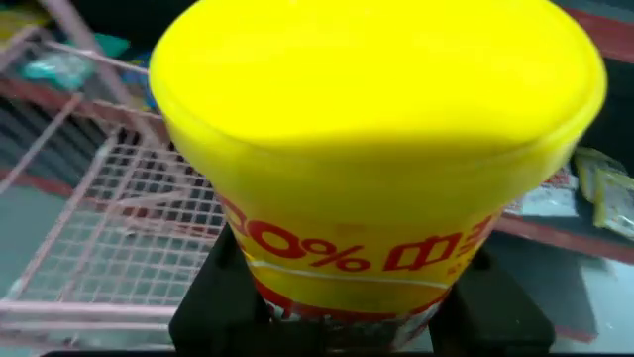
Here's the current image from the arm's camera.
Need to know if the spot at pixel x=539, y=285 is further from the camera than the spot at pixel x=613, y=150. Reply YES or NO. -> YES.
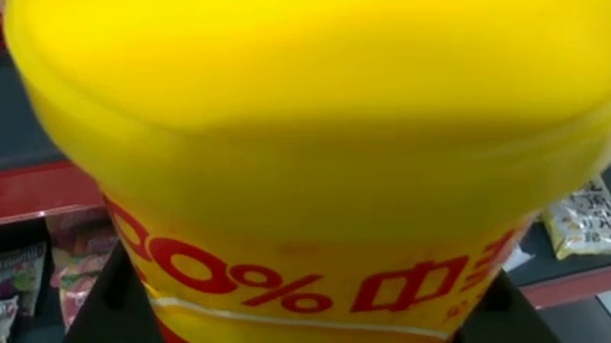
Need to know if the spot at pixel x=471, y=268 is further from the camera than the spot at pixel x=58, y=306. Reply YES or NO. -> NO.
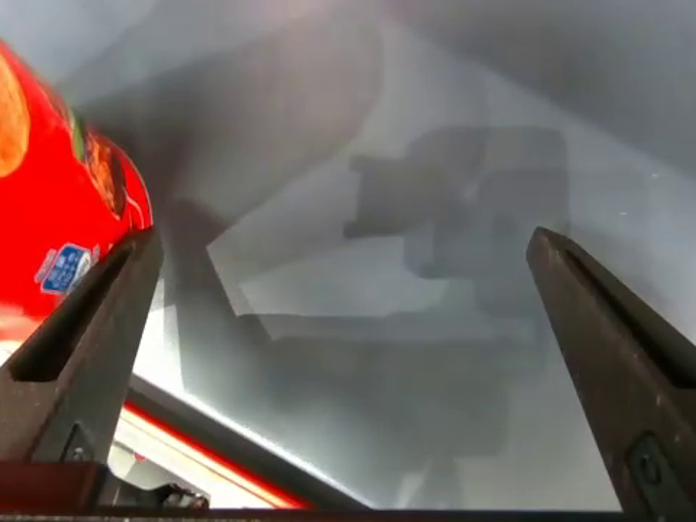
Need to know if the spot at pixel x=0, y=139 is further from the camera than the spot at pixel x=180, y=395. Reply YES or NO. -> NO.
